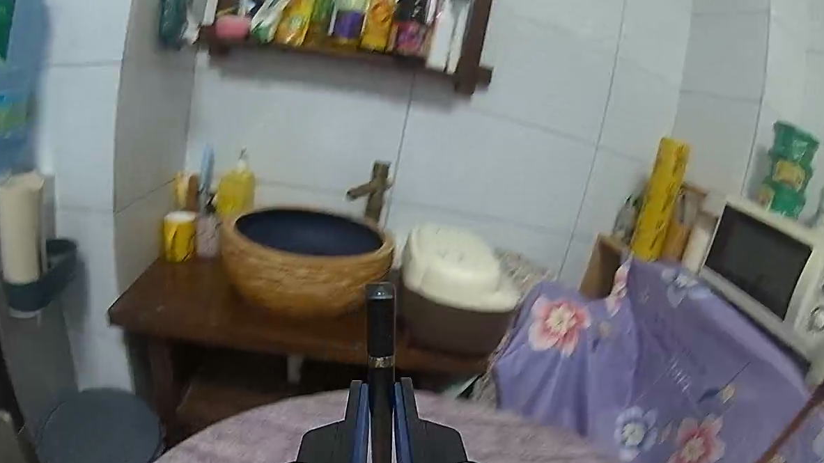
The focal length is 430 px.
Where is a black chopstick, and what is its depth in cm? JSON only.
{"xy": [381, 332], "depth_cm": 11.9}
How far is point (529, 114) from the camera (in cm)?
109.9
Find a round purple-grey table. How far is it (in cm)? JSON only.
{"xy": [255, 457], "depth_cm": 50.6}
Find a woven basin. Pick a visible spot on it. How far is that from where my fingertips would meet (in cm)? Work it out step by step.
Where the fingertips would meet: at (380, 394), depth ≈ 13.1 cm
Woven basin: at (311, 262), depth ≈ 77.1 cm
Forward = object depth - fingertip depth = 77.1 - 13.1 = 64.0 cm
Right of the fingertips ≈ -12.6 cm
Down from the fingertips ≈ -7.3 cm
Total distance = √(forward² + right² + down²) = √(64.0² + (-12.6)² + (-7.3)²) = 65.6 cm
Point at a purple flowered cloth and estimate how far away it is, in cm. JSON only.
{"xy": [694, 374], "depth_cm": 77.1}
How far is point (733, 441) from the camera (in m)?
0.591
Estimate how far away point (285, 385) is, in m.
1.047
